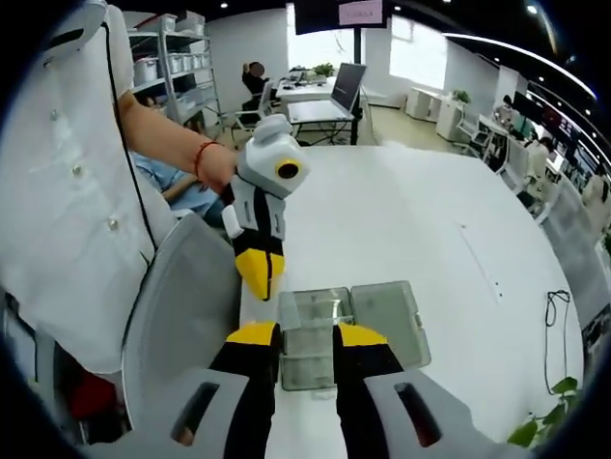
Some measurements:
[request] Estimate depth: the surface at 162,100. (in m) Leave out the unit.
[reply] 1.421
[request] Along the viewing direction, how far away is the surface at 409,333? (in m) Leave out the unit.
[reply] 0.271
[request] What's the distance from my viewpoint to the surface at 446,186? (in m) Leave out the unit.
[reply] 0.585
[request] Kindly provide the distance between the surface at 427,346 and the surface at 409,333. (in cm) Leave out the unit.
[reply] 3.9
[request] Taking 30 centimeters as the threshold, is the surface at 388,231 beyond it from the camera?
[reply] Yes.
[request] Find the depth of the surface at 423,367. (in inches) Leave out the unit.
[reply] 9.5
